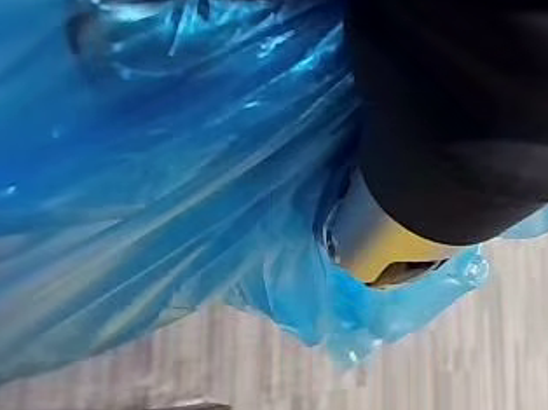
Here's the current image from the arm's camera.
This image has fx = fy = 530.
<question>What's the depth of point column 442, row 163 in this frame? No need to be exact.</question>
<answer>Its depth is about 9 centimetres.</answer>
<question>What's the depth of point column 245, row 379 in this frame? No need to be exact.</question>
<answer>Its depth is about 88 centimetres.</answer>
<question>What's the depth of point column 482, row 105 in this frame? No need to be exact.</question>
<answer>Its depth is about 7 centimetres.</answer>
